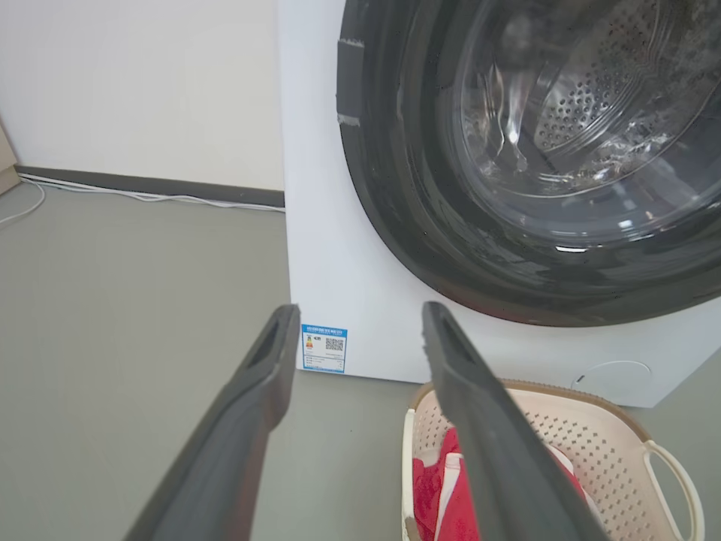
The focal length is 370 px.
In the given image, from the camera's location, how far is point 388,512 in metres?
0.47

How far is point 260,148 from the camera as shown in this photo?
99.1cm

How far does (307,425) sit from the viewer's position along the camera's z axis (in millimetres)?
563

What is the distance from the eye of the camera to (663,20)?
0.918 feet

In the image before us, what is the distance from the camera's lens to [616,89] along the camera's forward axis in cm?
32.5

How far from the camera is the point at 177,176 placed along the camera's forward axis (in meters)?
1.08

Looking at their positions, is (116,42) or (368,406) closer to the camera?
(368,406)

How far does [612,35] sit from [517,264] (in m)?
0.22

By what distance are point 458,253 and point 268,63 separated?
0.73m

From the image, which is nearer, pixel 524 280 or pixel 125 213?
pixel 524 280

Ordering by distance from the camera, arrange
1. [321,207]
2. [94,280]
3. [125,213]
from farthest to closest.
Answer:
1. [125,213]
2. [94,280]
3. [321,207]

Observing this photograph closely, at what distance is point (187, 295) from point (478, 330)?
58.6 centimetres

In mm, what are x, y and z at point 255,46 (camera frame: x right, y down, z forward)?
(-241, -513, 817)

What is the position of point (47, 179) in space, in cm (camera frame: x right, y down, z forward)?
(-95.2, -27.5, 108.7)

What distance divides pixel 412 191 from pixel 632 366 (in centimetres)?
43.5

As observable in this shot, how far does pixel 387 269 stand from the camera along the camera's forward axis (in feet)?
1.46

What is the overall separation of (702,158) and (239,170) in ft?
3.28

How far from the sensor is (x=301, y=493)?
1.613 feet

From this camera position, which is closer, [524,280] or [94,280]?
[524,280]

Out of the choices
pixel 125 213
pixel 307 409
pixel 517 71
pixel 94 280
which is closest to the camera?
pixel 517 71

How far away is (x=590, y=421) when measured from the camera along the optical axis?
0.47 meters

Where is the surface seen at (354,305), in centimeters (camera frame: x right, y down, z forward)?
(-0.8, 4.6, 49.5)

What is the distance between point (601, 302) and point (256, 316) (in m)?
0.58
